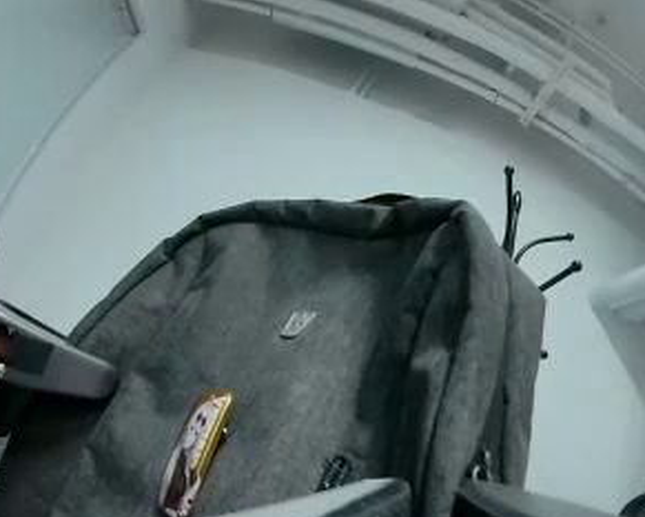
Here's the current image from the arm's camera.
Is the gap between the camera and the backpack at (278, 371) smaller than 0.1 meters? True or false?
false

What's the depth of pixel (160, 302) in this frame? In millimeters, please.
230 millimeters

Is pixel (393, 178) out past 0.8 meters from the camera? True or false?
true

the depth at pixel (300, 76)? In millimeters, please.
1820 millimeters

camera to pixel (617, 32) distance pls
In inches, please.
49.5 inches

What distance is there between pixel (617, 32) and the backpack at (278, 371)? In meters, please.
2.360 meters

